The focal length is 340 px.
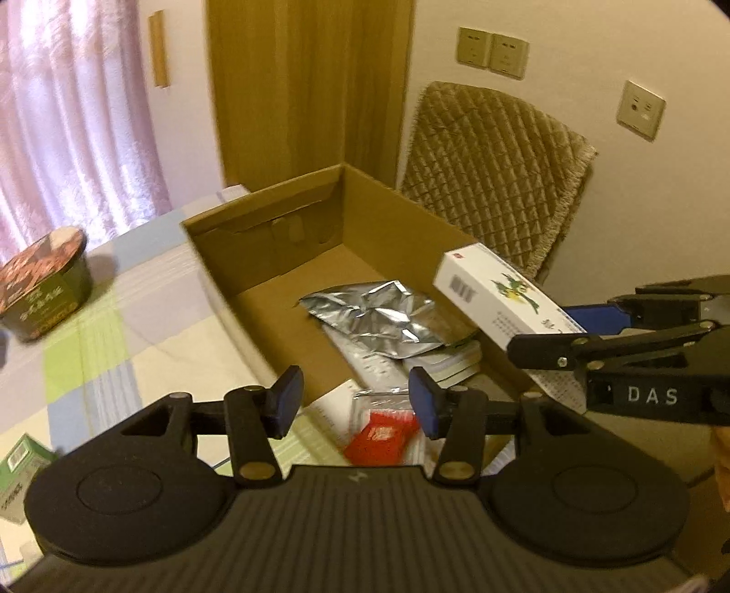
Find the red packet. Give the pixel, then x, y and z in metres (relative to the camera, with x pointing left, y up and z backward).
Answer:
(382, 435), at (-0.017, -0.100, -0.219)

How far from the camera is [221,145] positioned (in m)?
0.557

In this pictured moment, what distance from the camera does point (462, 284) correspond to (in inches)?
7.78

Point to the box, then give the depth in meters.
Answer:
(397, 219), 0.376 meters

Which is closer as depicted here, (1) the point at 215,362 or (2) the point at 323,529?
(2) the point at 323,529

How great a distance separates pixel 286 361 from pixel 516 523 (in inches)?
13.10

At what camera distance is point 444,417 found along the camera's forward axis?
95mm

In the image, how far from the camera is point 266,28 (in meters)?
0.458

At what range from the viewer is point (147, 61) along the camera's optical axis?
0.765m

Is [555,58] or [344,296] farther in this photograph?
[555,58]

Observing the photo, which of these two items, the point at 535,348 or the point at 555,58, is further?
the point at 555,58

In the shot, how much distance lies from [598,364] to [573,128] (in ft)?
2.071

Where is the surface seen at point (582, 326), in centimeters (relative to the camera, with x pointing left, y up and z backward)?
(-13.5, -2.2, -17.2)

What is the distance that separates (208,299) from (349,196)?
22.6cm

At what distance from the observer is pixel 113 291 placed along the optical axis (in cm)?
41.0

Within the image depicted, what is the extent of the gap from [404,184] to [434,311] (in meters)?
0.596

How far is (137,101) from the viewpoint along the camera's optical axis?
947 mm

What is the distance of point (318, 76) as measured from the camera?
59.5 cm

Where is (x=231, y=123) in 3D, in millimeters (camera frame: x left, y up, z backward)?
(233, 306, -541)
